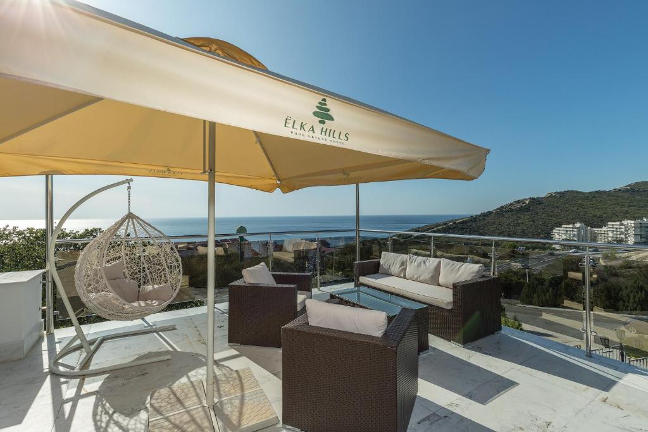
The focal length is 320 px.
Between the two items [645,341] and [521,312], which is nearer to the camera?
[645,341]

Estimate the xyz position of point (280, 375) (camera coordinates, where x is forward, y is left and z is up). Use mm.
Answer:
(2777, 385, -1397)

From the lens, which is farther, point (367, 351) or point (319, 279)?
point (319, 279)

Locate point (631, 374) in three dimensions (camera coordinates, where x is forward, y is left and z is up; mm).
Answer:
(2742, -2663, -1374)

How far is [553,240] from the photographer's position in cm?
347

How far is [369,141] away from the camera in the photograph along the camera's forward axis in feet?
5.12

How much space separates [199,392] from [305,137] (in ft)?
7.17

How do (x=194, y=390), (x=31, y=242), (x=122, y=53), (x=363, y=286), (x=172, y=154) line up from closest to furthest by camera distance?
(x=122, y=53) → (x=194, y=390) → (x=172, y=154) → (x=363, y=286) → (x=31, y=242)

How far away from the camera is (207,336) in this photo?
2178mm

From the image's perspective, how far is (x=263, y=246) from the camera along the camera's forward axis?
17.7 ft

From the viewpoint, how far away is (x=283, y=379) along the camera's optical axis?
204cm

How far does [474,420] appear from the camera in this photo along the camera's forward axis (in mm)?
2143

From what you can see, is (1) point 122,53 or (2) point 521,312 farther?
(2) point 521,312

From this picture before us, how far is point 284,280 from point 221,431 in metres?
2.14

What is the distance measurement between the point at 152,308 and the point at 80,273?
2.55 ft

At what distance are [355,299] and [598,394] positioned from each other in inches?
84.9

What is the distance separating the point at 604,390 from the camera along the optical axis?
2502mm

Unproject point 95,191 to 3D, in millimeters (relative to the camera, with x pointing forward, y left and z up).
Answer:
(3189, 2295, 248)

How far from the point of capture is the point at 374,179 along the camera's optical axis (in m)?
3.39

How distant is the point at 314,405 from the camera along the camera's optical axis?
1.97 meters

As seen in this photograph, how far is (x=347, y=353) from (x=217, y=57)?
165cm

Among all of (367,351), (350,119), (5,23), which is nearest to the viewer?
(5,23)

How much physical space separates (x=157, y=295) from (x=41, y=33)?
332 cm
